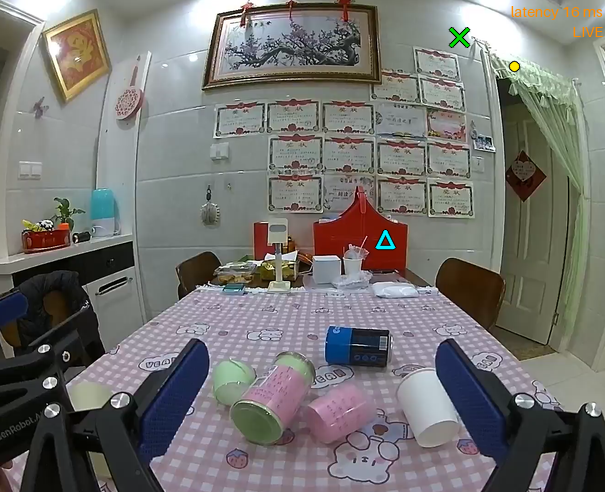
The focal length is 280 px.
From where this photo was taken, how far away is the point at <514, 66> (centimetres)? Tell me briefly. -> Maybe 116.4cm.
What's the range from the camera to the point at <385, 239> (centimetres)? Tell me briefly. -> 120.7cm or so.
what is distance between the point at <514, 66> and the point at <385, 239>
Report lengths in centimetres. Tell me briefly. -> 151.5cm or so.
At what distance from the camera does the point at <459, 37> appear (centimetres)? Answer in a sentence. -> It's about 120.9cm away.
